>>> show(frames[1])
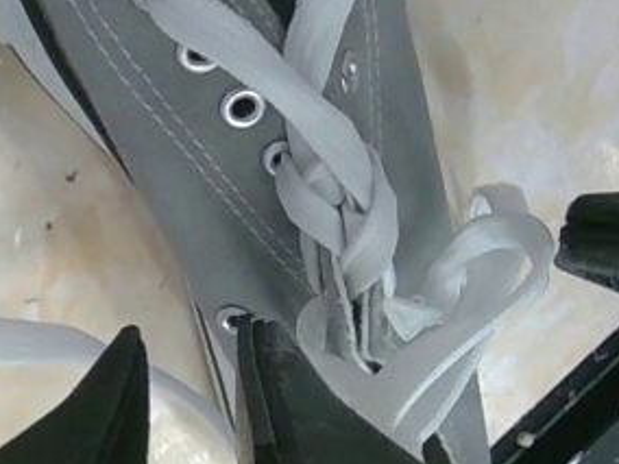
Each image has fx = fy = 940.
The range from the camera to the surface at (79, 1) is 16 centimetres.
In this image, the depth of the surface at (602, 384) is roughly 38 centimetres.
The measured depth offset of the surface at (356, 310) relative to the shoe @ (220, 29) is 3 centimetres.
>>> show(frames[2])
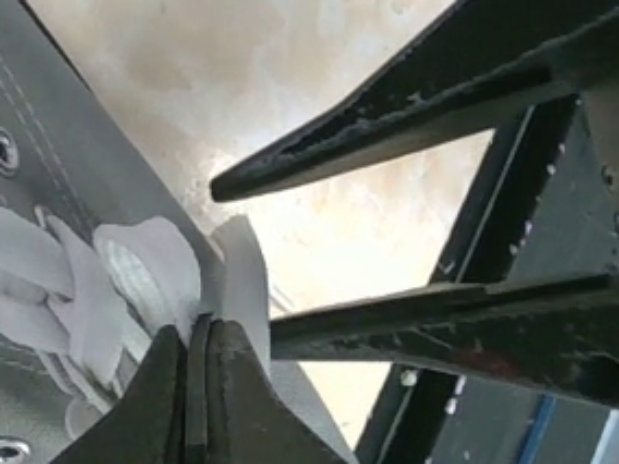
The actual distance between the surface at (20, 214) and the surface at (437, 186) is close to 20 centimetres.
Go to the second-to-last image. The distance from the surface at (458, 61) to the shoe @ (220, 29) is 12 centimetres.
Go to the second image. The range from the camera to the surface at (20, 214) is 16 centimetres.
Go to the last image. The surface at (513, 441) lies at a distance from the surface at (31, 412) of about 27 centimetres.
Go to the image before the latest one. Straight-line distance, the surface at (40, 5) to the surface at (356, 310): 9 centimetres.
